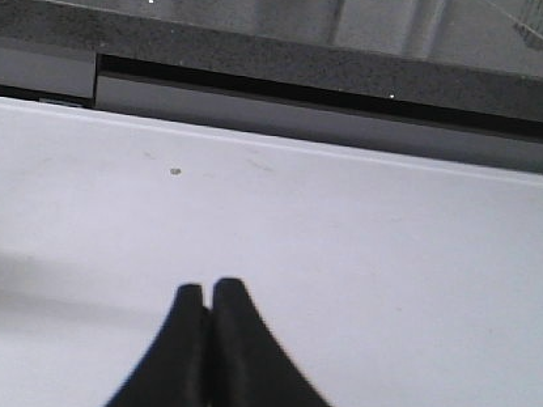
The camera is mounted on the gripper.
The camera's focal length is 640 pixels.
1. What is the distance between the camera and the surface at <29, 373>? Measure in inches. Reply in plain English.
The estimated depth of the surface at <29, 373> from the camera is 12.4 inches.
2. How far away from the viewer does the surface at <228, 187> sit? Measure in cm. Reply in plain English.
The camera sees the surface at <228, 187> at a depth of 50.5 centimetres.
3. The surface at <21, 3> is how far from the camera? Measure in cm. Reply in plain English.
In camera coordinates, the surface at <21, 3> has a depth of 51.3 centimetres.
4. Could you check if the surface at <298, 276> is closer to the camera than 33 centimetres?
Nope.
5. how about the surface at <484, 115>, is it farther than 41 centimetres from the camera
Yep.
